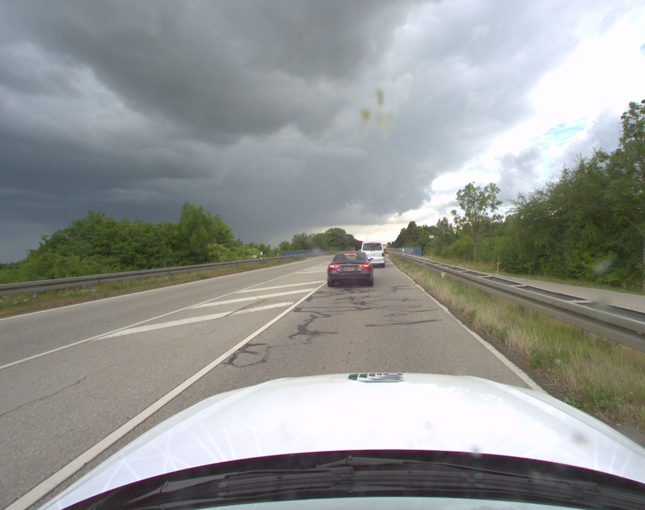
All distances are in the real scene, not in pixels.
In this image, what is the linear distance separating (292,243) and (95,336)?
67.3 meters

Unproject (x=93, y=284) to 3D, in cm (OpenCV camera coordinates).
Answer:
(-778, 99, 1301)

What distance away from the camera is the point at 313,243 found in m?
73.9

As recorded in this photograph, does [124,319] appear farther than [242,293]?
No

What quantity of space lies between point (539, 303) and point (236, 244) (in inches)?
1332

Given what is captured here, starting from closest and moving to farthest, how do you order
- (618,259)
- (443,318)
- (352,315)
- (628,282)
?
(443,318), (352,315), (628,282), (618,259)

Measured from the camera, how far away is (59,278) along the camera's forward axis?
46.2 feet

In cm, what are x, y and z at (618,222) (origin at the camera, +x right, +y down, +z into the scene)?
(1014, -107, 1011)

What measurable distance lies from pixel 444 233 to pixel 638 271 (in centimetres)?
2776

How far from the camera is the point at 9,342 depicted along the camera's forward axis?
6.68 m

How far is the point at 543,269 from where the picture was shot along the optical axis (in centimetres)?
1438

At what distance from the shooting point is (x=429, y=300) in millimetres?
9143

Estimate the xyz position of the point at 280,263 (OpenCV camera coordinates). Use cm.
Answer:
(-386, 80, 3426)

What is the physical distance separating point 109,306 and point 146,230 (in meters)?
15.8

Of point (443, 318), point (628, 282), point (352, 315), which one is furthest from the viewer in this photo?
point (628, 282)

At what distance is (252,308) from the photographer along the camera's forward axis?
9.16 meters

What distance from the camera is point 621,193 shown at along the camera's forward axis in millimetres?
8838

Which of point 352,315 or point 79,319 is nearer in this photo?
point 352,315

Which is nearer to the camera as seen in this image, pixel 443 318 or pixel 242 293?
pixel 443 318

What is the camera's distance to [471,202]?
24.3 meters

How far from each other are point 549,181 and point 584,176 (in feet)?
6.84

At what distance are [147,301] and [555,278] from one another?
15.5 m

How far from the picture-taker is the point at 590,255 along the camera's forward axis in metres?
13.7
